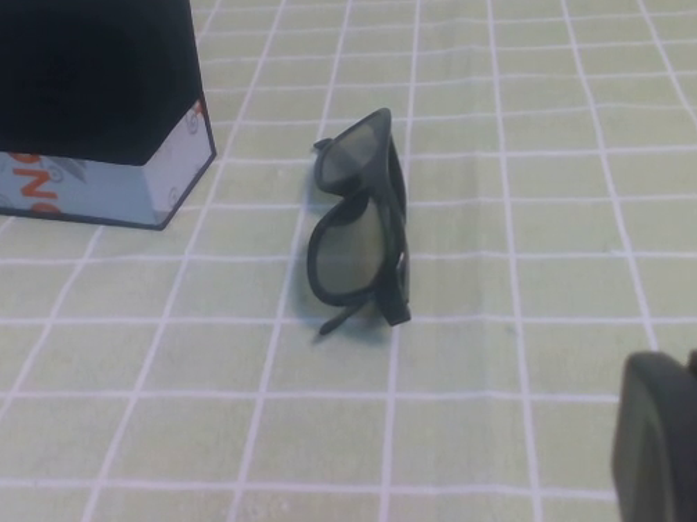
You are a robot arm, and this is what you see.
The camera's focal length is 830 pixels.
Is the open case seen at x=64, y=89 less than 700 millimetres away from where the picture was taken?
Yes

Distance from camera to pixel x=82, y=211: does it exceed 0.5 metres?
No

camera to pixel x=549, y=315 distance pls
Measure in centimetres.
About 33.4 centimetres

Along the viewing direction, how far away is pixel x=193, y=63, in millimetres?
About 401 millimetres

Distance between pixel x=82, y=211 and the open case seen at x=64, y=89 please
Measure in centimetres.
About 6.4 centimetres

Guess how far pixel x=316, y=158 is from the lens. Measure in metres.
About 0.429 metres

